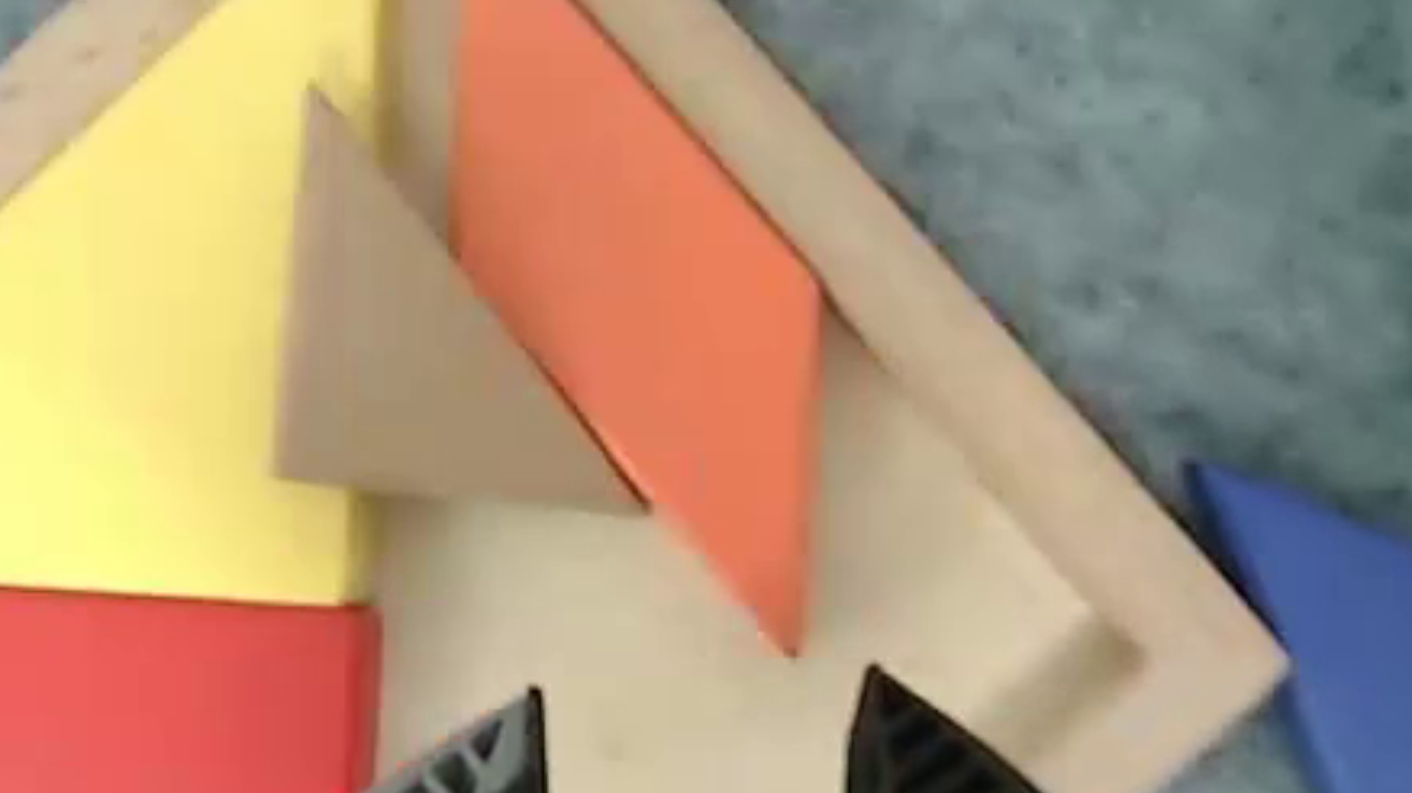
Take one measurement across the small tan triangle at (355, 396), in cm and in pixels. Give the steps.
True size ≈ 2.5 cm
Edge pixels: (274, 460), (481, 300)
Size in the image = √((481 - 274)² + (460 - 300)²) = 262 px
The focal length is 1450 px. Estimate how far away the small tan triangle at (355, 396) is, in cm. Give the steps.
Distance = focal length · true size / size in the image = 1450 · 2.5 / 262 = 13.8 cm
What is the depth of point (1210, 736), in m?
0.14
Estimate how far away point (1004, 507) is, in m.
0.14
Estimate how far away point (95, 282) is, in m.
0.14
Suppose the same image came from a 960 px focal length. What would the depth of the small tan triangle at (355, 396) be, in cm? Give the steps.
Distance = focal length · true size / size in the image = 960 · 2.5 / 262 = 9.2 cm
